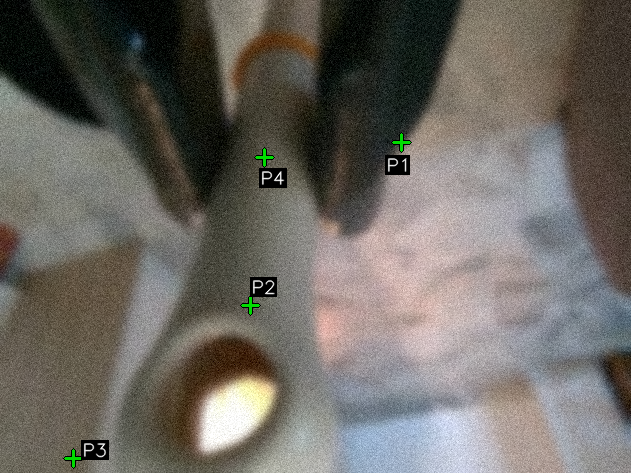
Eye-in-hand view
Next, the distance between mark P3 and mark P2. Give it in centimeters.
108.2
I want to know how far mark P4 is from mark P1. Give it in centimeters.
2.5
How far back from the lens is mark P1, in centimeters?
7.0
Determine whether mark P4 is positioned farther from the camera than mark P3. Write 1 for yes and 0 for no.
0
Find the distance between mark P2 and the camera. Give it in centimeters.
6.0
